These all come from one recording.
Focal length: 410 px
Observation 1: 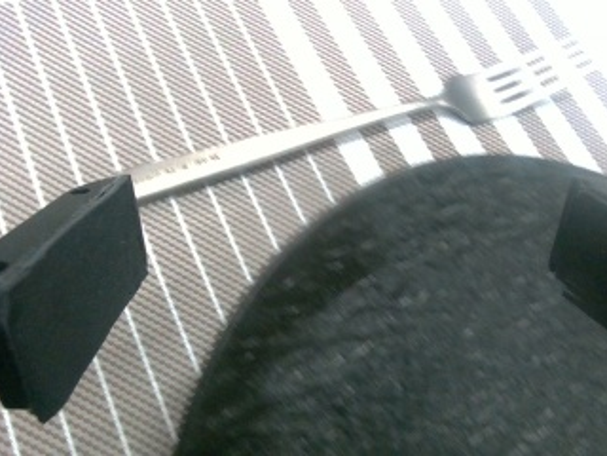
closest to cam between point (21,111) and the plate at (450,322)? The plate at (450,322), by the look of it.
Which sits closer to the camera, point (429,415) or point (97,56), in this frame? Point (429,415) is the nearer one.
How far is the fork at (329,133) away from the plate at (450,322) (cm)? Close to 8.1cm.
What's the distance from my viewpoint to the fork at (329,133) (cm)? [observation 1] 15.8cm or so.
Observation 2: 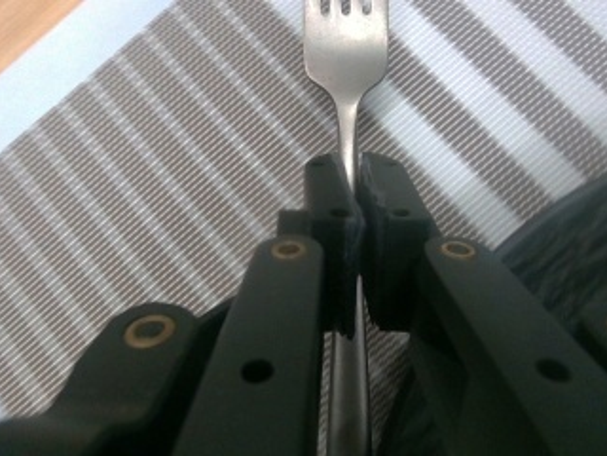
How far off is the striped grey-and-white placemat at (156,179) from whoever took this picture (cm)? Somewhere near 13.8cm.
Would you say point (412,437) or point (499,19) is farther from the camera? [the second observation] I'd go with point (499,19).
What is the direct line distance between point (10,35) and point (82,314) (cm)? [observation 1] Close to 14.3cm.
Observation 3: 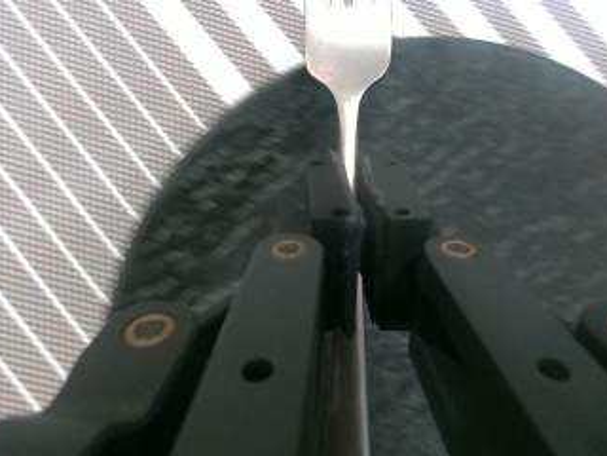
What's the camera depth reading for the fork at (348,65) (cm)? The camera is 12.1cm from the fork at (348,65).
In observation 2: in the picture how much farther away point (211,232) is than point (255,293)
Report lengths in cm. by 6.5cm
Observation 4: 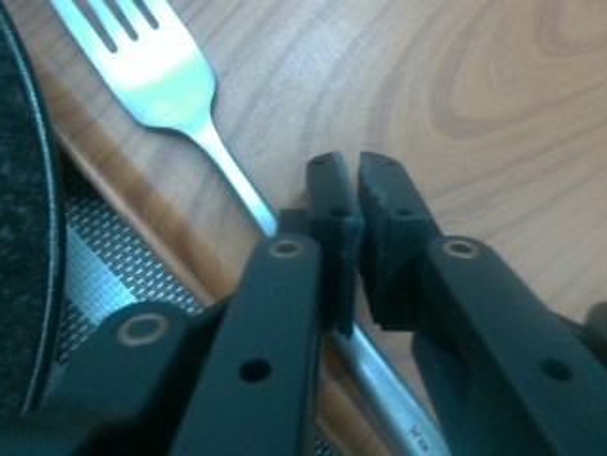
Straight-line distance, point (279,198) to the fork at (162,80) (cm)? About 4.0cm, straight-line.
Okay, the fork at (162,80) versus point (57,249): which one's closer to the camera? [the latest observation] Point (57,249) is closer to the camera.
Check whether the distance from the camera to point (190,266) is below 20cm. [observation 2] Yes.
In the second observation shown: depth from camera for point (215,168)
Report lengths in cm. The depth is 13.6cm.
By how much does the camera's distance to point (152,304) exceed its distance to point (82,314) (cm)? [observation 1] By about 6.3cm.
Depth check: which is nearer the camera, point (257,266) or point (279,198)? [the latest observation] Closer: point (257,266)
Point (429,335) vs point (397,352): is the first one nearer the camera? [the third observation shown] Yes.
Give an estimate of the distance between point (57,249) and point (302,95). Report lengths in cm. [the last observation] Looks like 6.7cm.
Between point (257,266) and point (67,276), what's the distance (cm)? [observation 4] It comes to 5.6cm.
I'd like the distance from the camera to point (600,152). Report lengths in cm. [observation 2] It's about 11.7cm away.
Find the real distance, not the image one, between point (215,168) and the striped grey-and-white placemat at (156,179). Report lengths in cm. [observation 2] 2.1cm or so.
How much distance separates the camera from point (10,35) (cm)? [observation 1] The camera is 15.7cm from point (10,35).
